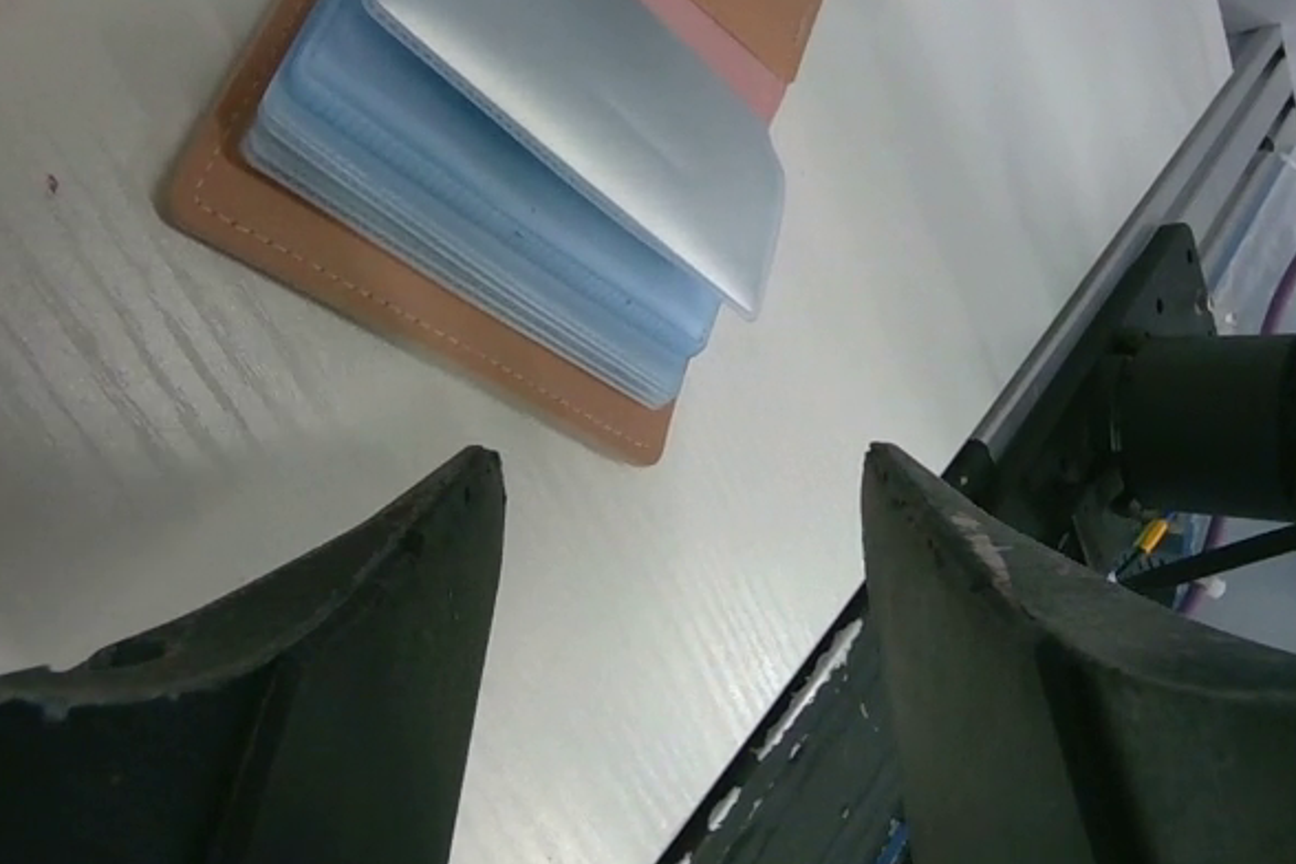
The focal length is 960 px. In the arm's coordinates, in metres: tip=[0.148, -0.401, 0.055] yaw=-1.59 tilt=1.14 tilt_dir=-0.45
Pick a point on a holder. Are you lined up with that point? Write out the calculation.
Holder: at (470, 239)
Spot straight below the gripper: (518, 461)
Error right in the picture ≈ -0.017 m
Error up in the picture ≈ 0.040 m
Picture right, in the arm's axes = (cos(yaw), sin(yaw)) = (cos(-1.59), sin(-1.59)) = (-0.019, -1.000)
Picture up, in the arm's axes = (-sin(yaw), cos(yaw)) = (1.000, -0.019)
Move = error right · picture right + error up · picture up = -0.017 · (-0.019, -1.000) + 0.040 · (1.000, -0.019) = (0.040, 0.016) m
New position = tip + move = (0.148, -0.401) + (0.040, 0.016) = (0.188, -0.385) m
Length of the move = √(0.040² + 0.016²) = 0.043 m
Lined up (within 0.02 m)? 0.043 ≥ 0.02, so no
